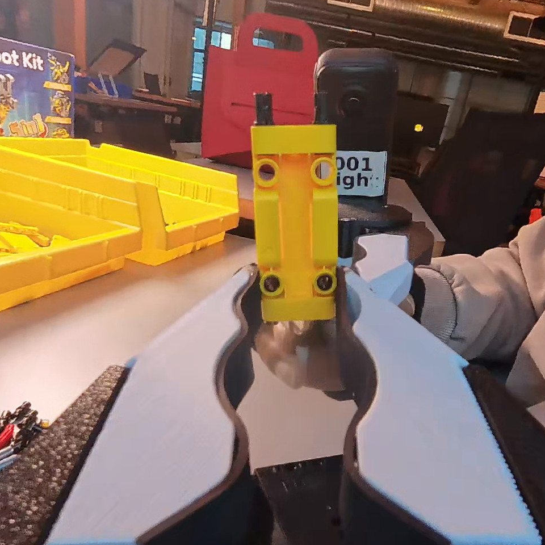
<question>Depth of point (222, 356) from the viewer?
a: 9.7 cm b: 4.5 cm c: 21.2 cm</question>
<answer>a</answer>
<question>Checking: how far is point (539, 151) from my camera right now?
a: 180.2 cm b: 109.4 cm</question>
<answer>b</answer>
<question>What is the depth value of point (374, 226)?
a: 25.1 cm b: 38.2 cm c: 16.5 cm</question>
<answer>a</answer>
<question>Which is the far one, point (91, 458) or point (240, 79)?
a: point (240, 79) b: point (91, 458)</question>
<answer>a</answer>
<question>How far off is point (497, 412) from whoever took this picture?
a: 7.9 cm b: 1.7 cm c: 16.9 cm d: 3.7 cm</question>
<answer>a</answer>
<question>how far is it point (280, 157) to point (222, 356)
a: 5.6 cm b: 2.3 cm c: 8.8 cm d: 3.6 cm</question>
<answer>a</answer>
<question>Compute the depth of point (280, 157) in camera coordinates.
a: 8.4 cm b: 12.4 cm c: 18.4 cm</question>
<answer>b</answer>
